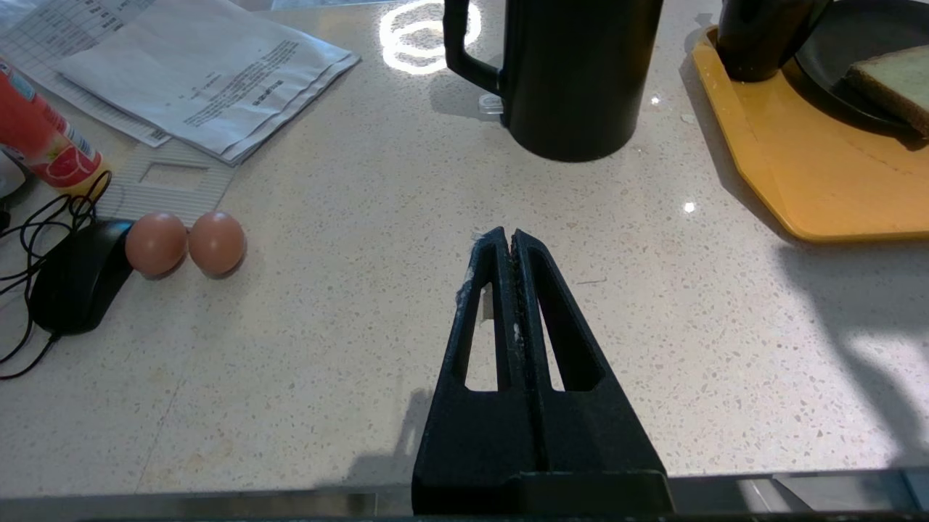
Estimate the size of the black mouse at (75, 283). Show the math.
Actual span ≈ 10.5 cm
Endpoints: (47, 330), (115, 220)
Span in pixels = sqrt((115 - 47)^2 + (330 - 220)^2) = 129 px
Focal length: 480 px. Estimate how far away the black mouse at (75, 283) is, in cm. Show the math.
Distance from the camera = focal length * actual span / span in pixels = 480 * 10.5 / 129 = 39.1 cm
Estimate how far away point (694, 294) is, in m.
0.375
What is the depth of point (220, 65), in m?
0.561
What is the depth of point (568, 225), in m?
0.418
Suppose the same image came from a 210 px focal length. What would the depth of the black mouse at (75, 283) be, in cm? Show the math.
Distance from the camera = focal length * actual span / span in pixels = 210 * 10.5 / 129 = 17.1 cm
